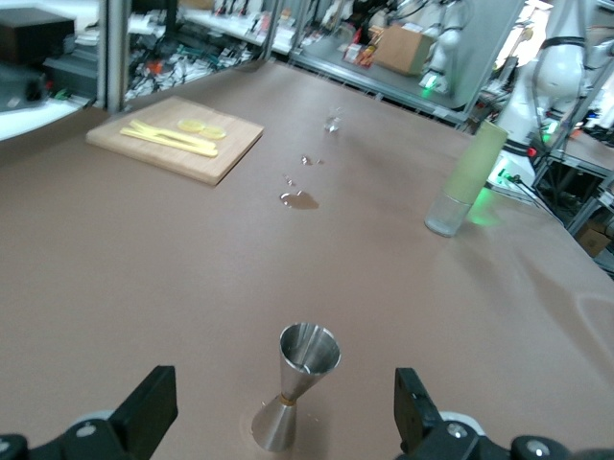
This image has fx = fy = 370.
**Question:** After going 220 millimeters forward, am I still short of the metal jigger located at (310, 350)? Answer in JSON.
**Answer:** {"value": false}

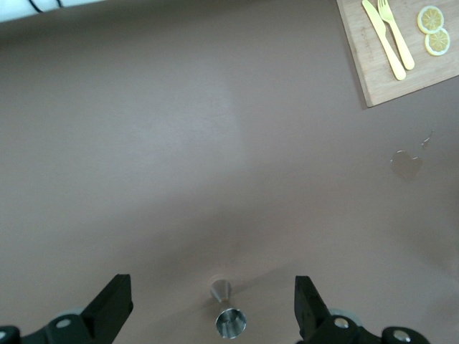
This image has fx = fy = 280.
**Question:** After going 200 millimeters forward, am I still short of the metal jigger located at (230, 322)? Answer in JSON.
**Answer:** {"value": true}

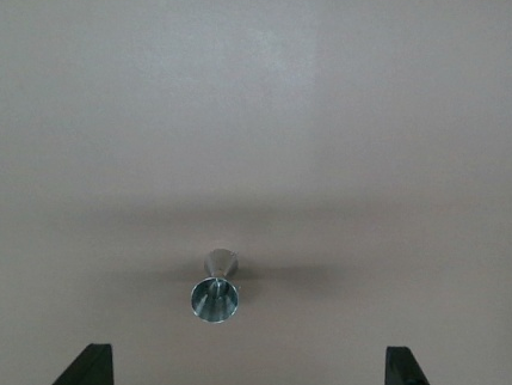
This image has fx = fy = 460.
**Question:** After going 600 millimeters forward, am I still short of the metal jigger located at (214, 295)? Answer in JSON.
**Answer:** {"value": false}

